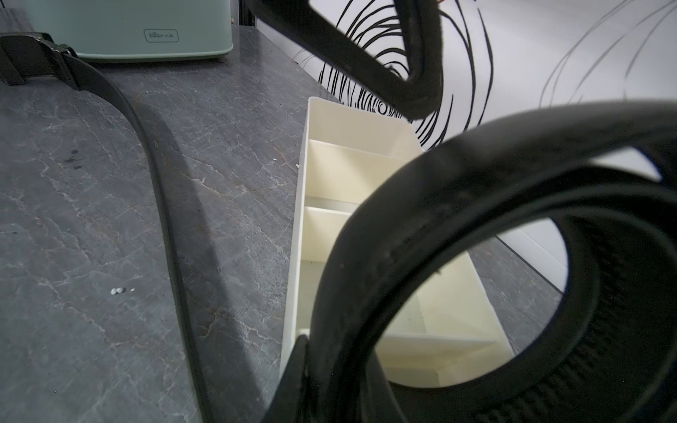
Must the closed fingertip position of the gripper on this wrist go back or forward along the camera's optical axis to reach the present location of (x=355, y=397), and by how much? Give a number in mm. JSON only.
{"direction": "back", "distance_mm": 33}

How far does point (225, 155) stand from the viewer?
0.34m

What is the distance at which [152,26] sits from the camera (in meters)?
0.38

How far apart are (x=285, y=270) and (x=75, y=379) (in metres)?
0.17

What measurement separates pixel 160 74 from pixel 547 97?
1.875 ft

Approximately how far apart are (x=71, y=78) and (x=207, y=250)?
322mm

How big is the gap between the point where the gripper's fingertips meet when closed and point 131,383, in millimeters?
174

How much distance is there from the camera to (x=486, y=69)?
298 mm

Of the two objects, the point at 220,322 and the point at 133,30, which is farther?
the point at 133,30

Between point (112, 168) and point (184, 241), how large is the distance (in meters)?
0.13

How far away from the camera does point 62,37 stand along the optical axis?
32.7 cm

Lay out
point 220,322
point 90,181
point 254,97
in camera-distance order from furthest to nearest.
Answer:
point 254,97, point 90,181, point 220,322

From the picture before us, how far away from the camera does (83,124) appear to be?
30.5cm

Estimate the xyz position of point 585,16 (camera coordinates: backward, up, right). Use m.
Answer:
(-0.227, 0.174, 0.242)

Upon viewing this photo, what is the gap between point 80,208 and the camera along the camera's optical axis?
0.24 metres

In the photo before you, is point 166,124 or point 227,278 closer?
point 227,278

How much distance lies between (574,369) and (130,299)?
12.27 inches

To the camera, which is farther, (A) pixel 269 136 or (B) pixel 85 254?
(A) pixel 269 136

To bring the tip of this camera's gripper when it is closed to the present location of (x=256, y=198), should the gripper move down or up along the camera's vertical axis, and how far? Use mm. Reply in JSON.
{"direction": "up", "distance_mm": 66}

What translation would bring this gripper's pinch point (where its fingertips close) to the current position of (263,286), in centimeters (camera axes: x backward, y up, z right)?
(-13.9, -1.9, -6.8)

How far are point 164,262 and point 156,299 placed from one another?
37 millimetres

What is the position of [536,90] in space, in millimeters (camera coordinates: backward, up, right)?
(-269, 128, 232)

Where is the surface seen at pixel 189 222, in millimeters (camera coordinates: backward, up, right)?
(-275, -13, -166)

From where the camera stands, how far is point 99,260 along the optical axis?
225mm

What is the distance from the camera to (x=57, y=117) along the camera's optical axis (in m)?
0.30

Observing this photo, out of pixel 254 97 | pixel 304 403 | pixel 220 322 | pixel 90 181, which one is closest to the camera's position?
pixel 304 403

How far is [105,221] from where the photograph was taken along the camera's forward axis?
0.798ft
